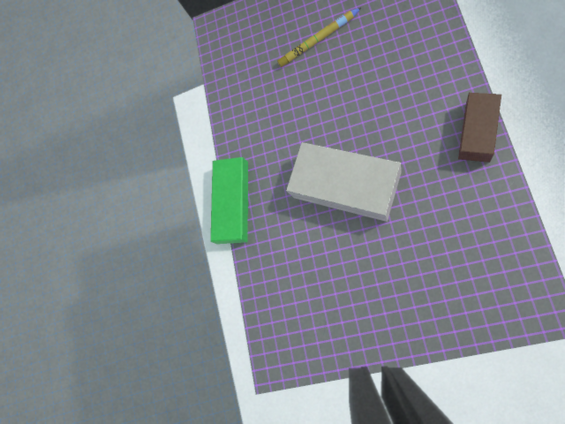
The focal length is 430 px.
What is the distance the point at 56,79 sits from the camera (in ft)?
6.262

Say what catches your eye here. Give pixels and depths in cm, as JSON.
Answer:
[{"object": "pen", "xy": [317, 37], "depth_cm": 53.6}, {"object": "block", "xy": [344, 180], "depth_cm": 46.0}]

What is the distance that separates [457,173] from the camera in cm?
46.1

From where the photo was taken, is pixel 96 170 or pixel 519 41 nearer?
pixel 519 41

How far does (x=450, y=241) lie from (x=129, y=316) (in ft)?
4.464

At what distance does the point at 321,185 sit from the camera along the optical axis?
0.466 m

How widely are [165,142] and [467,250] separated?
142.0cm

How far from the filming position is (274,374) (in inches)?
18.47

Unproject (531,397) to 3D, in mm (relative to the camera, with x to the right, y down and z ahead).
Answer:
(233, 173, 398)

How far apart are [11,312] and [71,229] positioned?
1.329ft

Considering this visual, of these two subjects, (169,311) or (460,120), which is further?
(169,311)

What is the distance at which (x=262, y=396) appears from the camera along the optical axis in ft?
1.536

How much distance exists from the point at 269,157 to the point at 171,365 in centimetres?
115.6

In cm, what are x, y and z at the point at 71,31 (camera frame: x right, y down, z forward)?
(-96.7, -82.6, 195.0)

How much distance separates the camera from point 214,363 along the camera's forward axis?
1.413 metres

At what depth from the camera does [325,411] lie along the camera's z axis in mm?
447

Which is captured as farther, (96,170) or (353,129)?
(96,170)

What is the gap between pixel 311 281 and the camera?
1.575 ft
